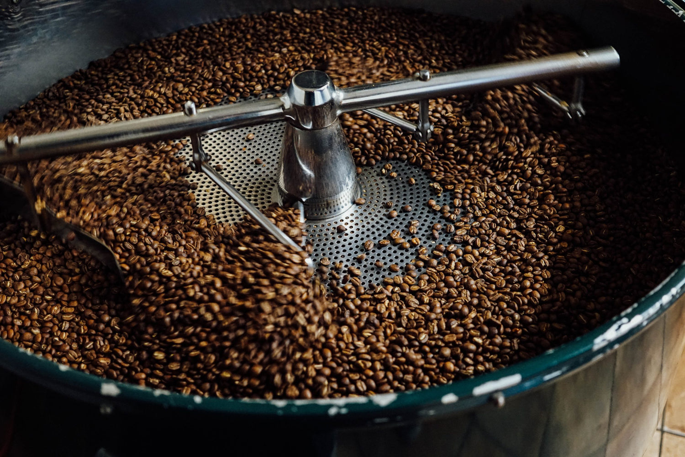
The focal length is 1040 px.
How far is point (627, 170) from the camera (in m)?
1.136
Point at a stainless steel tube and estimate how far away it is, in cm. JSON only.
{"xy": [478, 79], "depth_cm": 104.7}
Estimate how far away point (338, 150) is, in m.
1.094
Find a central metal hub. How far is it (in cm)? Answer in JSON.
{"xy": [316, 151], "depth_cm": 107.8}
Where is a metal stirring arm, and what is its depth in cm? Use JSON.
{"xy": [229, 188], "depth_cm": 105.3}
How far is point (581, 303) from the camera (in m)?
1.030
